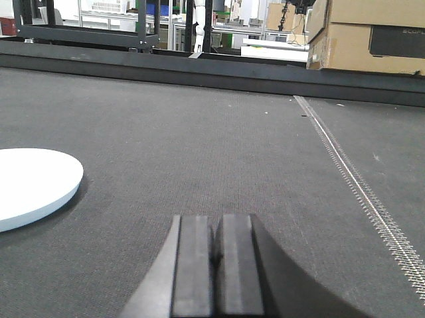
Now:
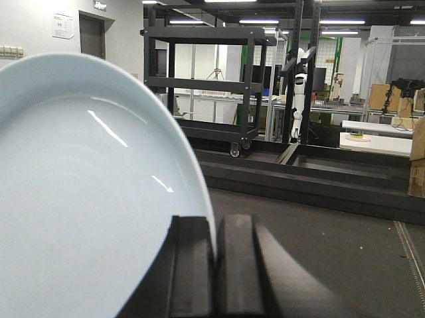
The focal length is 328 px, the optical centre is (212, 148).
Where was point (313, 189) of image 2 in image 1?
[218, 70]
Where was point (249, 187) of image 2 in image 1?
[150, 73]
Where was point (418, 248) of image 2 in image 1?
[316, 110]
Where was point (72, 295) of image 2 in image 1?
out of view
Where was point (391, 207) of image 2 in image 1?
[292, 81]
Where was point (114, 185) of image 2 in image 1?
out of view
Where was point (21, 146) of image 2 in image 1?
out of view
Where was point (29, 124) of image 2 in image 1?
out of view
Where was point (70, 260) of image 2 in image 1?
out of view
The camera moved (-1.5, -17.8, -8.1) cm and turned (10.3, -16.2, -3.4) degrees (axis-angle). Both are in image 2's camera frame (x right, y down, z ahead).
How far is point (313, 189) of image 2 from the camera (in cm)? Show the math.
Same point in image 1: (218, 70)
Lens distortion: small
Without the rotation = (218, 70) rotated by (-10.3, 16.2, 3.4) degrees = (316, 132)
Shift in y = 132 - 189 = -57 px
Pixels from centre = 132 - 148 = -16 px
Depth = (focal length × move down - pixels from centre × move ahead) / shift = (328 × (-17.8) - (-16) × (-8.1)) / (-57) = (-5838.4 - 129.6) / (-57) = -5968 / (-57) = 104.7 cm
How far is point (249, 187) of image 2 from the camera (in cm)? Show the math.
Same point in image 1: (150, 73)
Lens distortion: small
Without the rotation = (150, 73) rotated by (-10.3, 16.2, 3.4) degrees = (247, 133)
Shift in y = 133 - 187 = -54 px
Pixels from centre = 133 - 148 = -15 px
Depth = (focal length × move down - pixels from centre × move ahead) / shift = (328 × (-17.8) - (-15) × (-8.1)) / (-54) = (-5838.4 - 121.5) / (-54) = -5959.9 / (-54) = 110.4 cm
